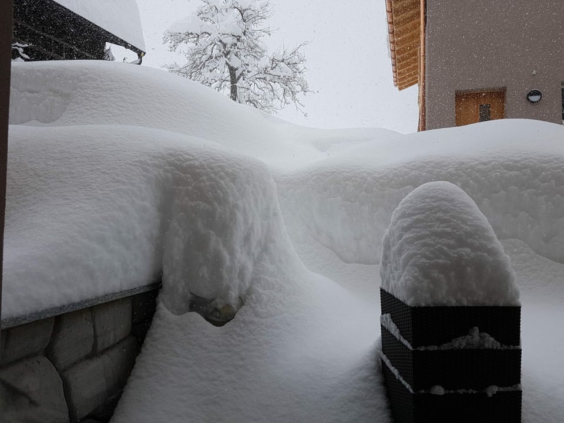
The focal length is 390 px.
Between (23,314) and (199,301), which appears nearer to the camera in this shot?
(23,314)

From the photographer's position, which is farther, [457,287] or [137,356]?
[137,356]

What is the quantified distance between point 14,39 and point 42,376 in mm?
7893

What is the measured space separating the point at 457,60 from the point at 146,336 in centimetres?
724

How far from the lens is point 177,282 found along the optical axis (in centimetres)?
222

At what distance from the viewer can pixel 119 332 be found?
1.98 metres

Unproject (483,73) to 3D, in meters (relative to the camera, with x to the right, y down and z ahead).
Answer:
(3.62, -2.47, 7.07)

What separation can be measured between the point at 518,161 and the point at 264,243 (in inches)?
96.3

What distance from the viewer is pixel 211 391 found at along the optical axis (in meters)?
1.96

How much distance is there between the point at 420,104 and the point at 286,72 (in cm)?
712

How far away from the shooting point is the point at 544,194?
3.35m

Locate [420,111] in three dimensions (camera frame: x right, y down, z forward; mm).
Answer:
(3452, -2506, 9844)

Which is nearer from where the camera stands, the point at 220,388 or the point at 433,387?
the point at 433,387

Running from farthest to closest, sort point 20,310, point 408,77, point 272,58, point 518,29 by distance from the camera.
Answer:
point 272,58, point 408,77, point 518,29, point 20,310

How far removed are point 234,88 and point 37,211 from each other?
13930 millimetres

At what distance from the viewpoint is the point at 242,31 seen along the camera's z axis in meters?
14.7

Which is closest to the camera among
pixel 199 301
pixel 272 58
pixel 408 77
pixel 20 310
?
pixel 20 310

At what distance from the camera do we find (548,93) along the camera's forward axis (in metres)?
6.80

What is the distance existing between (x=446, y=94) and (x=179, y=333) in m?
6.82

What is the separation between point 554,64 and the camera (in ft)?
22.3

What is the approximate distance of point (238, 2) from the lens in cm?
1515

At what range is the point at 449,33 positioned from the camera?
724 centimetres

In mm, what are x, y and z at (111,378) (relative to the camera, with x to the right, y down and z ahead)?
(-825, 813, 1915)
